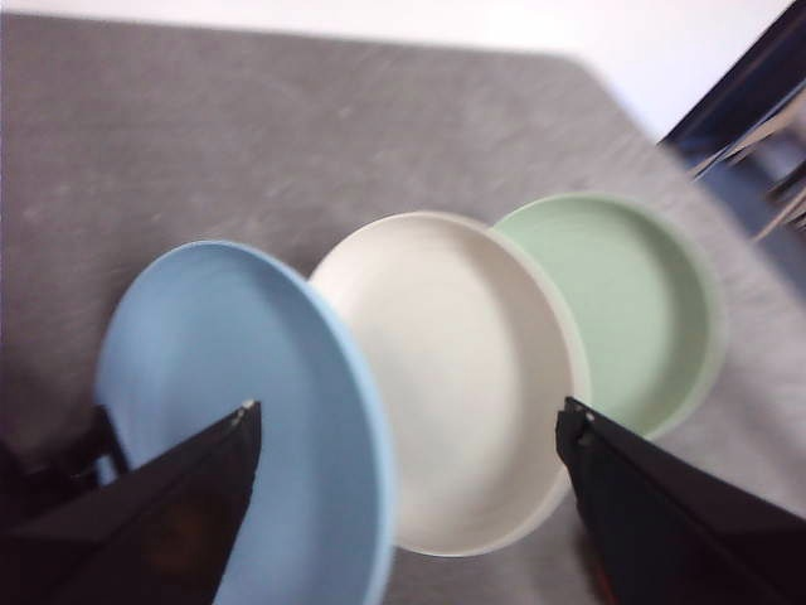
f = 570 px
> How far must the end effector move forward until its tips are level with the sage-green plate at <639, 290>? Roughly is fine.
Roughly 0.31 m.
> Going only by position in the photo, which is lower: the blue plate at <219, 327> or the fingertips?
The fingertips are lower in the photo.
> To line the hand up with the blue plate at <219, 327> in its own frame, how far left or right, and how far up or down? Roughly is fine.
The gripper should go 0.10 m left and 0.05 m down.
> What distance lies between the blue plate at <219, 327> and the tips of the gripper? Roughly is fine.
0.20 m, roughly.
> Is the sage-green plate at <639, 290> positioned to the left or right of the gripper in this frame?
From what I can see, right.
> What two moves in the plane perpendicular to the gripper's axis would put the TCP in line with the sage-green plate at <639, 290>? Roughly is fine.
Shift 0.18 m right and 0.08 m down.
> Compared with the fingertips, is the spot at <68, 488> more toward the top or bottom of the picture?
The spot at <68, 488> is closer to the bottom edge than the fingertips.
